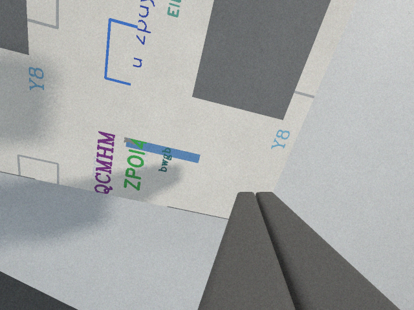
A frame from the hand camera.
depth gap the spot at pixel x=373, y=162 vs the spot at pixel x=305, y=80 (inches): 2
depth gap the spot at pixel x=41, y=306 vs the spot at pixel x=69, y=114 (inches): 45
depth gap the spot at pixel x=161, y=216 vs the spot at pixel x=88, y=31 (inches): 3
depth gap the spot at pixel x=387, y=182 vs the book at x=161, y=93 (inches): 2
estimated 3D distance, the spot at pixel x=88, y=31 to the spot at pixel x=305, y=80 (inches): 4
measured distance the book at x=161, y=93 to the spot at pixel x=373, y=162 (inches): 6
